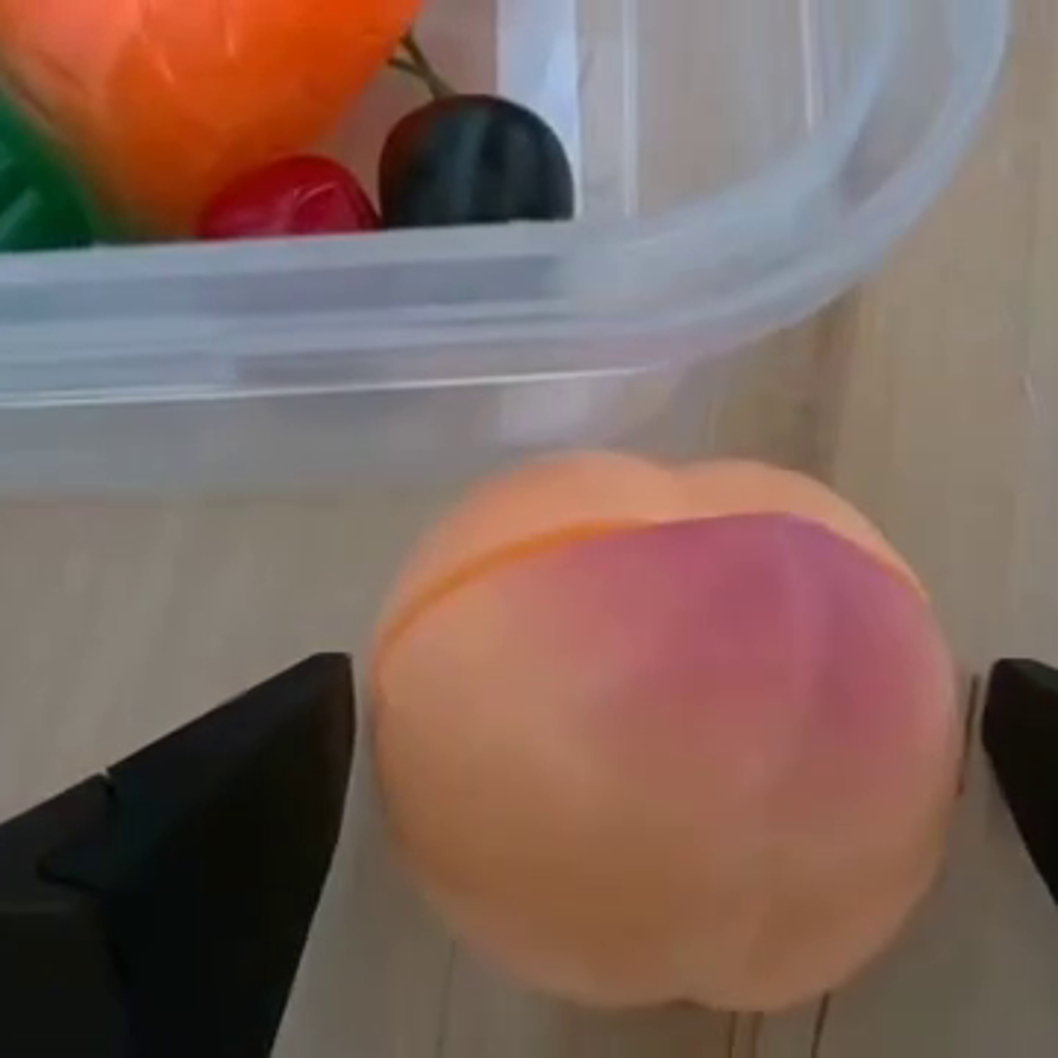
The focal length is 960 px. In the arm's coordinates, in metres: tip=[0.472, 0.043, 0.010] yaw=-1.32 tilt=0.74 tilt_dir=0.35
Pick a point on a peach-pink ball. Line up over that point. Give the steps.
Peach-pink ball: pixel (659, 747)
Spot straight below the gripper: (666, 700)
Offset right in the image ≈ -0.001 m
Offset up in the image ≈ -0.010 m
Image right, in the arm's axes = (cos(yaw), sin(yaw)) = (cos(-1.32), sin(-1.32)) = (0.248, -0.969)
Image up, in the arm's axes = (-sin(yaw), cos(yaw)) = (0.969, 0.248)
Move = offset right × image right + offset up × image up = -0.001 × (0.248, -0.969) + (-0.010) × (0.969, 0.248) = (-0.010, -0.002) m
Goal = tip + move = (0.472, 0.043) + (-0.010, -0.002) = (0.462, 0.041) m
Distance to move = √((-0.010)² + (-0.002)²) = 0.010 m
Lined up already (within 0.02 m)? 0.010 < 0.02, so yes
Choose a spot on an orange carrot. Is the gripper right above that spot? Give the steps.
Orange carrot: pixel (166, 86)
Spot straight below the gripper: (666, 700)
Offset right in the image ≈ -0.053 m
Offset up in the image ≈ 0.062 m
Image right, in the arm's axes = (cos(yaw), sin(yaw)) = (cos(-1.32), sin(-1.32)) = (0.248, -0.969)
Image up, in the arm's axes = (-sin(yaw), cos(yaw)) = (0.969, 0.248)
Move = offset right × image right + offset up × image up = -0.053 × (0.248, -0.969) + 0.062 × (0.969, 0.248) = (0.047, 0.067) m
Goal = tip + move = (0.472, 0.043) + (0.047, 0.067) = (0.519, 0.110) m
Distance to move = √(0.047² + 0.067²) = 0.082 m
Lined up (within 0.02 m)? 0.082 ≥ 0.02, so no
